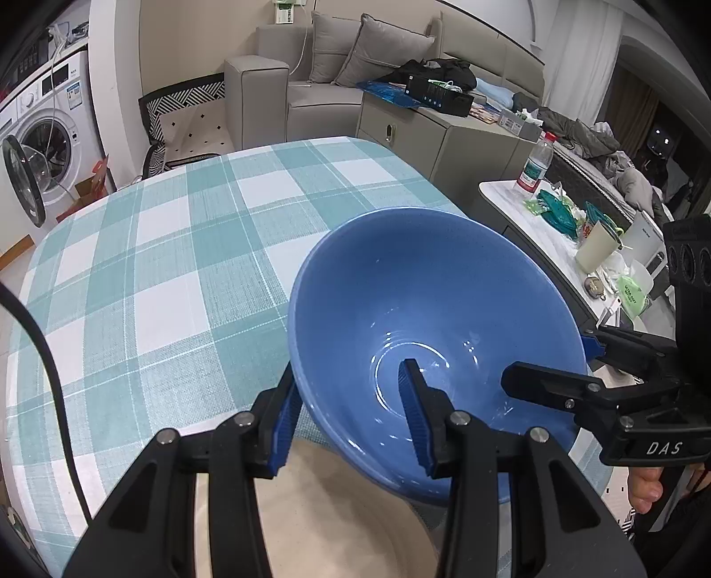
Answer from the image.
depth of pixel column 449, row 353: 18.8 cm
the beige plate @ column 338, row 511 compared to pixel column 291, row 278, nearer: The beige plate @ column 338, row 511
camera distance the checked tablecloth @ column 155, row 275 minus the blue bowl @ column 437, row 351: 3.5 cm
